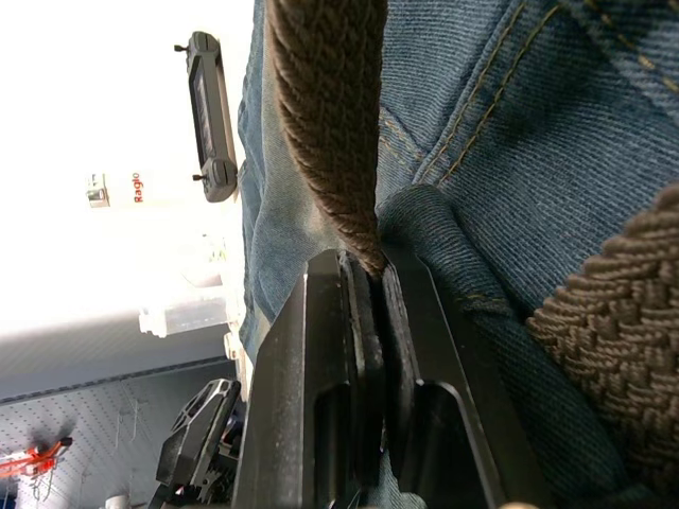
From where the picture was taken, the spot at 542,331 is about 2.9 in away.
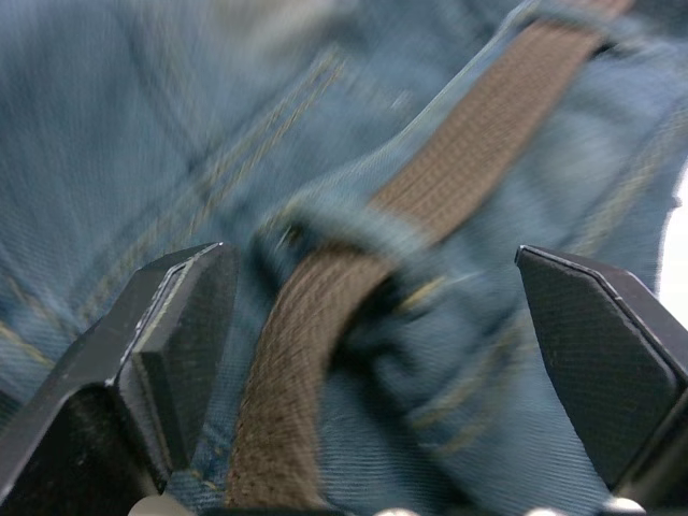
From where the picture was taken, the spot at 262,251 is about 4.1 in away.
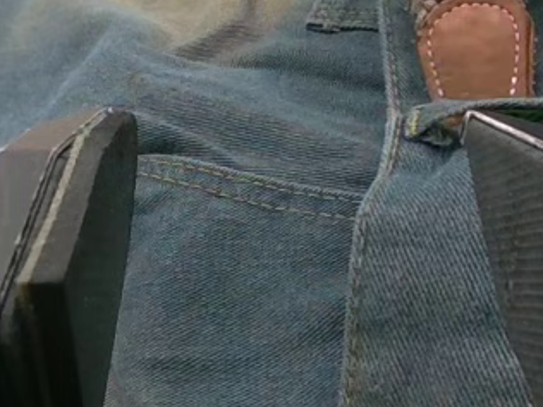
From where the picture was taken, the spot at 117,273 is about 3.2 in away.
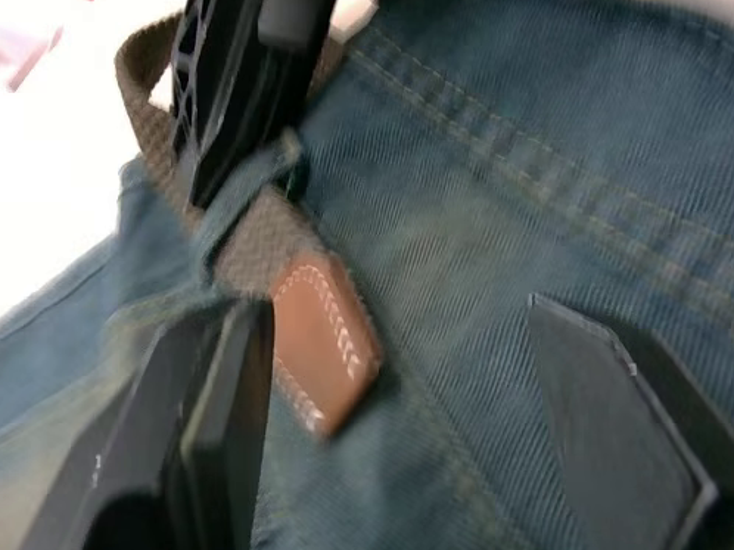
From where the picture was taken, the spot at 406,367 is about 4.6 in away.
